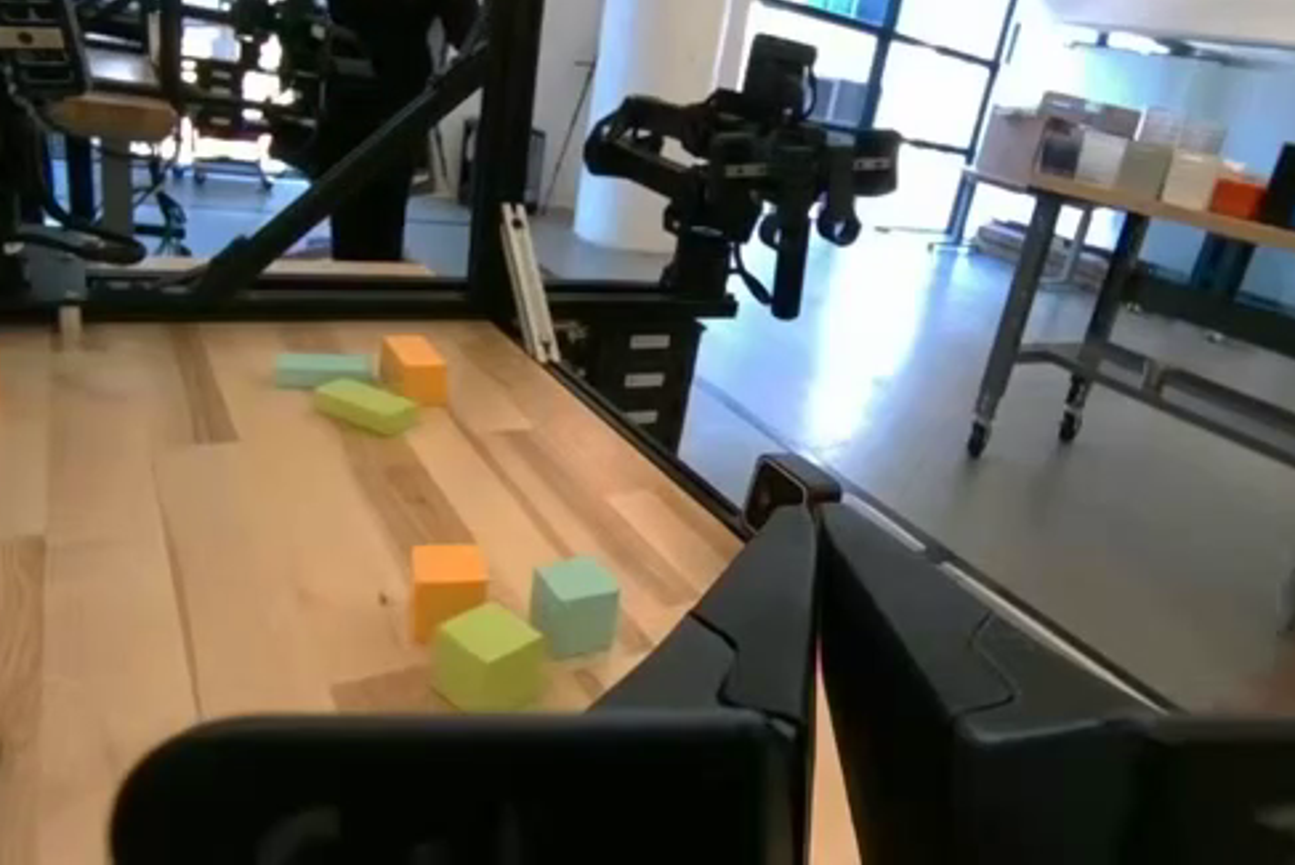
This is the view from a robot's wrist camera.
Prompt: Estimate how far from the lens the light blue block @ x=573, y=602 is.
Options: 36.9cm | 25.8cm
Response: 36.9cm

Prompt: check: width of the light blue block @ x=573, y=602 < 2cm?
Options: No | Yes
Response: No

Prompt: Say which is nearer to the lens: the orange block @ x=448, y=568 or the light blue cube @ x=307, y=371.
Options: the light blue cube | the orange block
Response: the orange block

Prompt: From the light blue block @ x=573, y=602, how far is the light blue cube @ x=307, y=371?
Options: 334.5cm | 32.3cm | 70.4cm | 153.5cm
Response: 32.3cm

